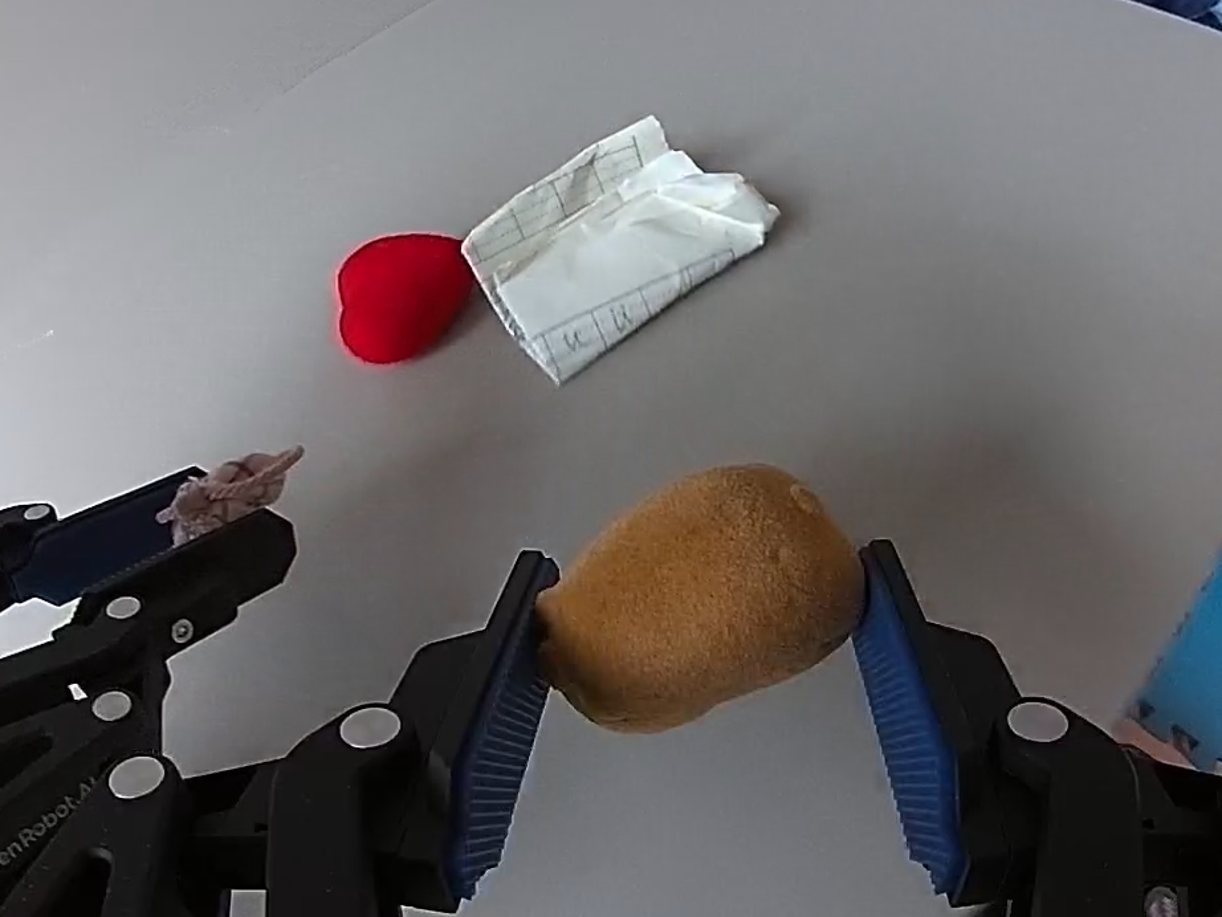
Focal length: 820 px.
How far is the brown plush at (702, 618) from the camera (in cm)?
11.0
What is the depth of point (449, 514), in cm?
20.0
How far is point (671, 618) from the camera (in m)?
0.10
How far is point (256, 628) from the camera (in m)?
0.19
